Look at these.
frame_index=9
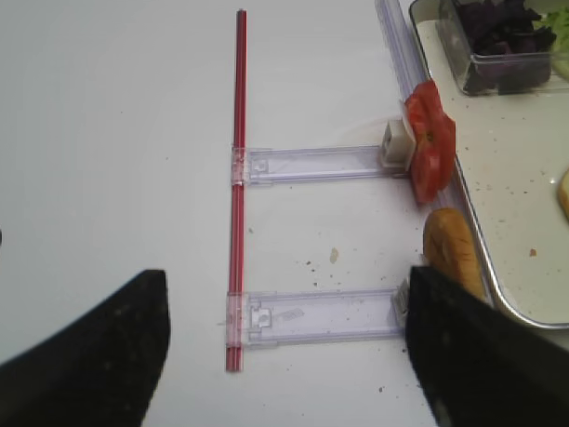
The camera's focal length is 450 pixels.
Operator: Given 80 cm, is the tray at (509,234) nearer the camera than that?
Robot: Yes.
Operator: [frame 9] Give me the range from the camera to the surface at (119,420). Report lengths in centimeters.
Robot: ~9.2 cm.
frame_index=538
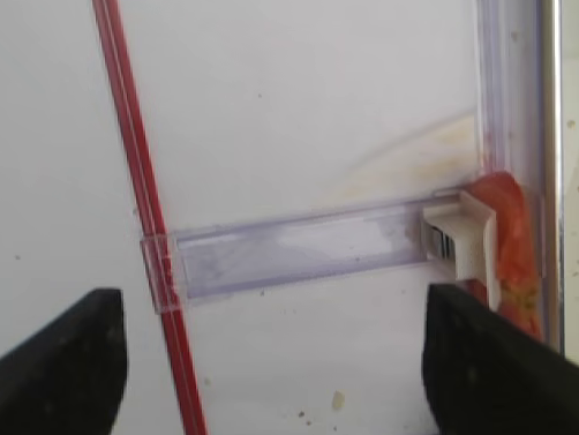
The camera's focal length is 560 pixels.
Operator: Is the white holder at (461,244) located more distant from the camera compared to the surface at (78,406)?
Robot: Yes.
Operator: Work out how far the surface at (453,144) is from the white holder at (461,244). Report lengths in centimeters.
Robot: ~5.7 cm.
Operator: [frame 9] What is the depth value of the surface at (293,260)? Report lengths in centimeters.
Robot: ~35.8 cm.
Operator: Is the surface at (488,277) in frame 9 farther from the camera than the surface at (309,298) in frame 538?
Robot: Yes.
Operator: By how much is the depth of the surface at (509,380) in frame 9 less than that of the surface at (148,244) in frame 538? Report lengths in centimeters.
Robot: 19.9 cm.
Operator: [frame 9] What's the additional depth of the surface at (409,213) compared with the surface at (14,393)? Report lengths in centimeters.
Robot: ~31.2 cm.
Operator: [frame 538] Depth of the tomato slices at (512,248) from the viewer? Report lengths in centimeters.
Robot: ~22.5 cm.
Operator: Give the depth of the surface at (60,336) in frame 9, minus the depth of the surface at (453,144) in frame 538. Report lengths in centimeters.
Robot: -18.3 cm.
